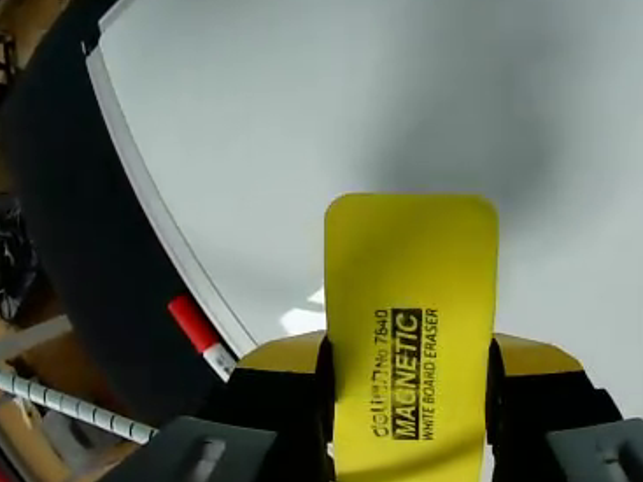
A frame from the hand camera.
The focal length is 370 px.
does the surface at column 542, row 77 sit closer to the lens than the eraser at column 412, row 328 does no
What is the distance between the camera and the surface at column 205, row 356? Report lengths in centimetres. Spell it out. twenty-three centimetres
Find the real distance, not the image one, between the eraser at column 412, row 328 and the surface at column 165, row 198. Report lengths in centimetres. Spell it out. eighteen centimetres
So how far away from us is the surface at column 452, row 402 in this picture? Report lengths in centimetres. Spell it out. nine centimetres
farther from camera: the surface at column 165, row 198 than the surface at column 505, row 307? yes
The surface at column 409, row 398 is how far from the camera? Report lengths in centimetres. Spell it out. ten centimetres
